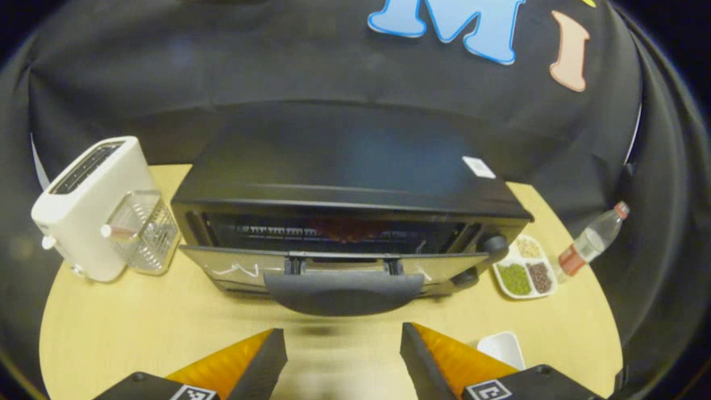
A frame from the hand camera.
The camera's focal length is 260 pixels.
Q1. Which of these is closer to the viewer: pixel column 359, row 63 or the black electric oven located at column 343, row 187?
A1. the black electric oven located at column 343, row 187

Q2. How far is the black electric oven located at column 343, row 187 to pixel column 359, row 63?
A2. 38.4 centimeters

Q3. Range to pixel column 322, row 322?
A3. 28.9 centimeters

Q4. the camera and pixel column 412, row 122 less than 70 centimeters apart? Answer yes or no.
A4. yes

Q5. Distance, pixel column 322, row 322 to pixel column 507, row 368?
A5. 25.8 centimeters

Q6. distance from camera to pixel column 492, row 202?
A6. 22.6 centimeters

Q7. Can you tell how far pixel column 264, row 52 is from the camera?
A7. 39.8 centimeters

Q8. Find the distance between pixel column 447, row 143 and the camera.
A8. 32.3 centimeters

